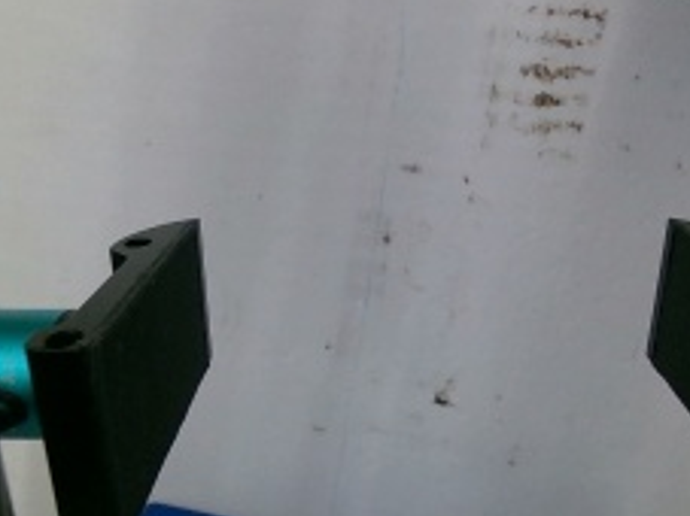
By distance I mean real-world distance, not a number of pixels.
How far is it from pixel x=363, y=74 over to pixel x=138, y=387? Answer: roughly 8.3 in
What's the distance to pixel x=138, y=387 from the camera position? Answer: About 3.2 in.
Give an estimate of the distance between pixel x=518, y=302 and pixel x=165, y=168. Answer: Approximately 6.4 in.
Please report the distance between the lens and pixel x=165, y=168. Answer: Roughly 11.5 in.
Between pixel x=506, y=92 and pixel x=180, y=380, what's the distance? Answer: About 8.1 in, straight-line.
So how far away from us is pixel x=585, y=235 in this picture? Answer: Its depth is about 10.6 in.
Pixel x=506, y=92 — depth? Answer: Roughly 10.4 in.
